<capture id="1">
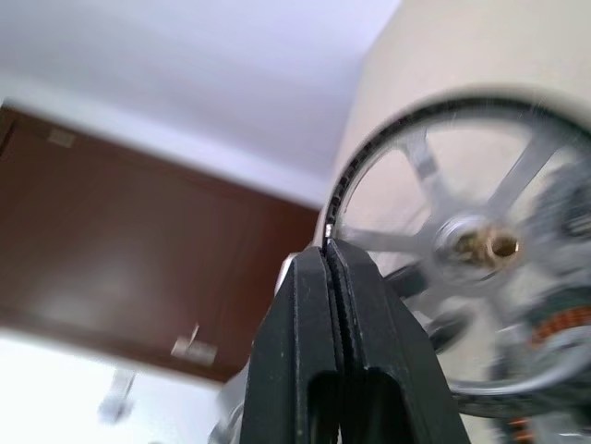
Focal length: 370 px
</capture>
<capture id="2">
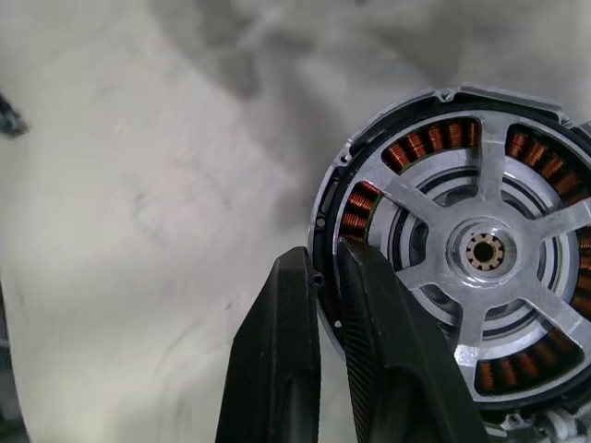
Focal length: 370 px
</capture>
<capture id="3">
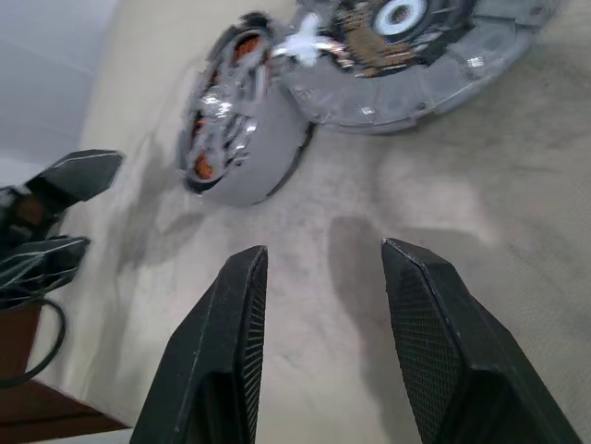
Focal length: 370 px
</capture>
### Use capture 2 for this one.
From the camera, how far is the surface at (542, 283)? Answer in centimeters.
9.2cm

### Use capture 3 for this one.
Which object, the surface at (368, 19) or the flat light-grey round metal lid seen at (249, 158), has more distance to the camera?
the flat light-grey round metal lid seen at (249, 158)

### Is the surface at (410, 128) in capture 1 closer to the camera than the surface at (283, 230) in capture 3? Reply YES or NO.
YES

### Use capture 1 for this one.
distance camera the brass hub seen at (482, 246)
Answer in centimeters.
9.7cm

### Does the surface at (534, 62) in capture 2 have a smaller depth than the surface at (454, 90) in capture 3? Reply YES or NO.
NO

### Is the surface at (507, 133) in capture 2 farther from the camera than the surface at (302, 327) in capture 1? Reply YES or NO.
YES

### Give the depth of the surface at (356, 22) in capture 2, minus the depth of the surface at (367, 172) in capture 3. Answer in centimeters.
2.2cm

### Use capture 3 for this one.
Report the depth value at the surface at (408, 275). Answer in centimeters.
7.9cm

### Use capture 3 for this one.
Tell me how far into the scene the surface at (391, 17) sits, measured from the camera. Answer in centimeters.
11.0cm

